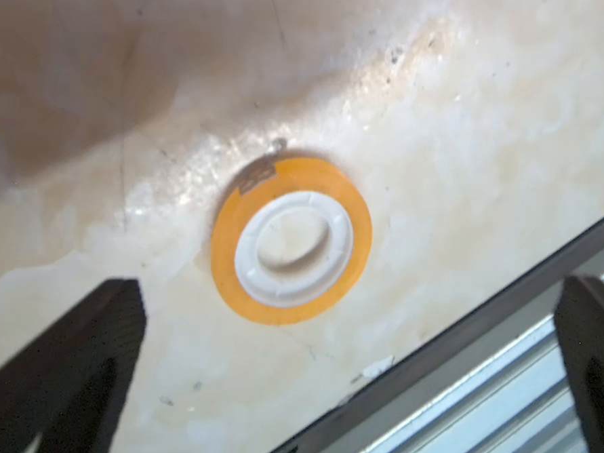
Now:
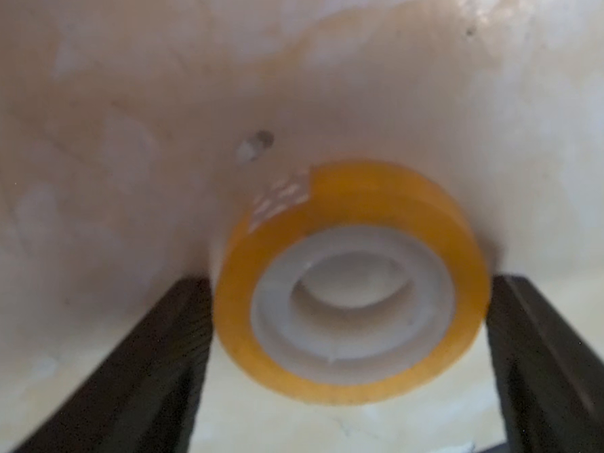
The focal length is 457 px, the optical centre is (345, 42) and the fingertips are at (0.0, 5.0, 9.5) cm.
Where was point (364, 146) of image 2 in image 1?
[334, 144]
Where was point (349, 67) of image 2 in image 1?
[329, 100]
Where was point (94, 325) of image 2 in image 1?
[158, 281]
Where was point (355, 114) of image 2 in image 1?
[331, 126]
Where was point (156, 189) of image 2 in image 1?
[216, 178]
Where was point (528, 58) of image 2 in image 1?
[415, 94]
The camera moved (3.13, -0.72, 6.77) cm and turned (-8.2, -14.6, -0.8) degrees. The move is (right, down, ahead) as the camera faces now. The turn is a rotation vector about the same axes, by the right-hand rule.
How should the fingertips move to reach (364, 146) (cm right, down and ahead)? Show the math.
Match in image 1: (334, 144)
Lens distortion: small
Without the rotation = (334, 144) rotated by (8.2, 14.6, 0.8) degrees = (451, 79)
Parallax in x = 451 − 364 = 87 px
Pixels from centre = 451 − 345 = 106 px
Depth = (focal length × move right − pixels from centre × move ahead) / parallax = (457 × 3.13 − 106 × 6.77) / 87 = (1430.41 − 717.62) / 87 = 712.79 / 87 = 8.2 cm
Right of the camera ≈ 0.3 cm
Down from the camera ≈ 1.7 cm
Offset = (right, down, depth) − fingertips = (0.3, 1.7, 8.2) − (0.0, 5.0, 9.5) = (0.3, -3.3, -1.3) cm
If I closed now, would that point be between the fingertips? no
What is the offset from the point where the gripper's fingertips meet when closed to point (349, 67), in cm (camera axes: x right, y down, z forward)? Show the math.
Match in image 1: (329, 100)
Lens distortion: small
Without the rotation = (329, 100) rotated by (8.2, 14.6, 0.8) degrees = (447, 35)
Parallax in x = 447 − 349 = 98 px
Pixels from centre = 447 − 345 = 102 px
Depth = (focal length × move right − pixels from centre × move ahead) / parallax = (457 × 3.13 − 102 × 6.77) / 98 = (1430.41 − 690.54) / 98 = 739.87 / 98 = 7.5 cm
Right of the camera = (x − centre x) × depth / focal length = (349 − 345) × 7.5 / 457 = 0.1 cm
Down from the camera = (y − centre y) × depth / focal length = (67 − 42) × 7.5 / 457 = 0.4 cm
Offset = (right, down, depth) − fingertips = (0.1, 0.4, 7.5) − (0.0, 5.0, 9.5) = (0.1, -4.6, -2.0) cm
If I closed now, would that point be between the fingertips? no
